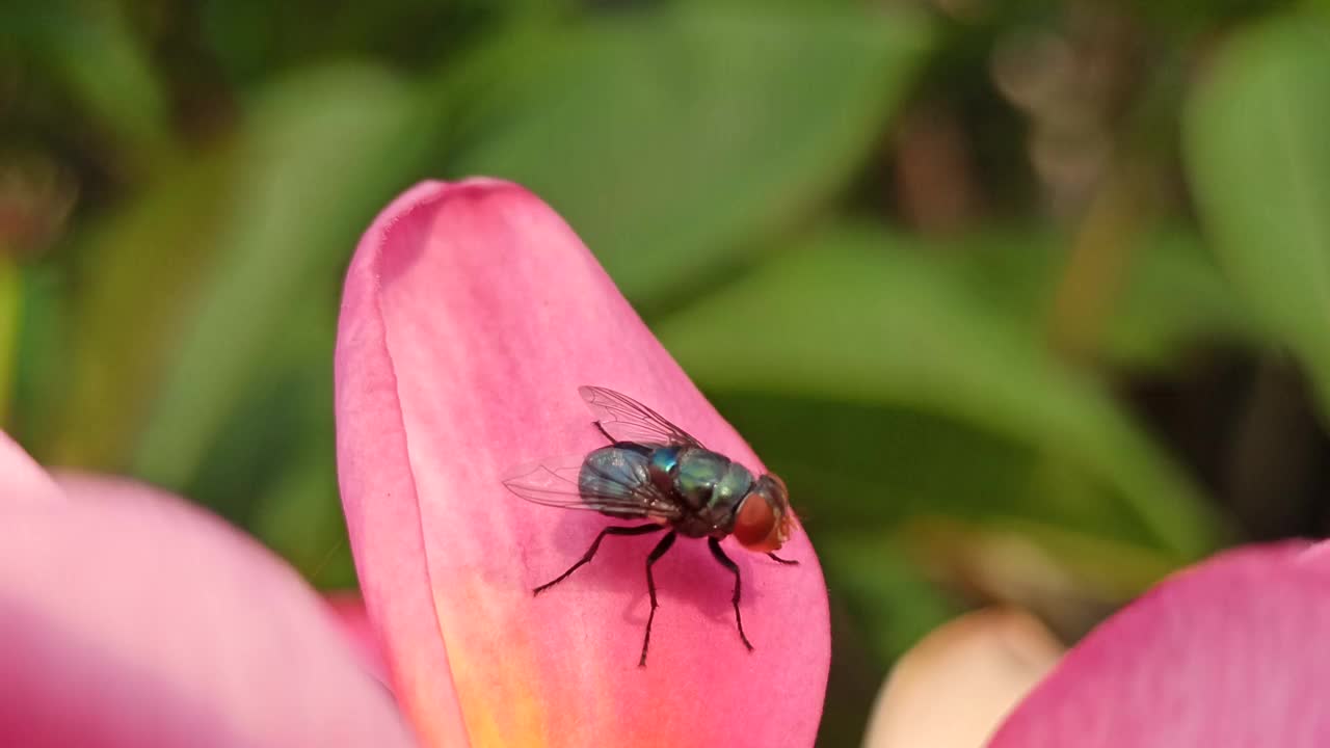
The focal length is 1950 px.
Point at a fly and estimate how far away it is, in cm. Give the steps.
Position in the image: (660, 491)
Edge pixels: (519, 468), (788, 536)
Span in the image = √((788 - 519)² + (536 - 468)²) = 277 px
True span ≈ 1.0 cm
Distance from the camera = focal length · true span / span in the image = 1950 · 1.0 / 277 = 7.0 cm
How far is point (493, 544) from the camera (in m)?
0.064
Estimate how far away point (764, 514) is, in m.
0.069
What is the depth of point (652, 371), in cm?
6.6
